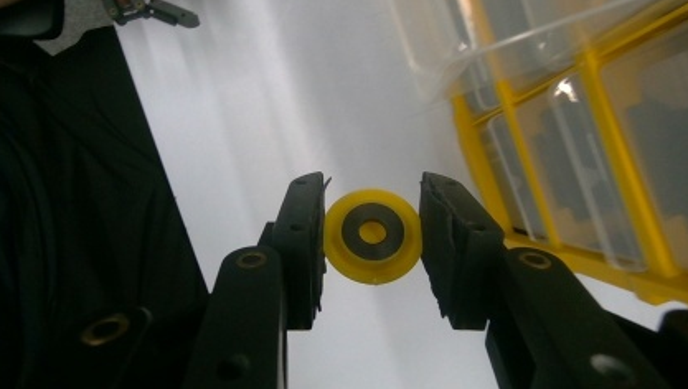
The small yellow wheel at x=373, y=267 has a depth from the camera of 8.8cm.
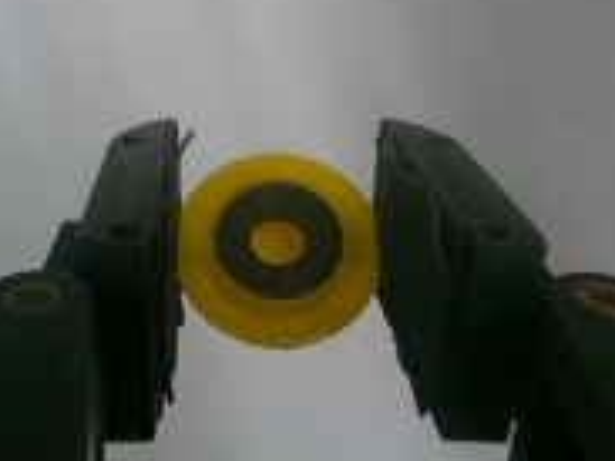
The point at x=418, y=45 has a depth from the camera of 21.7cm.
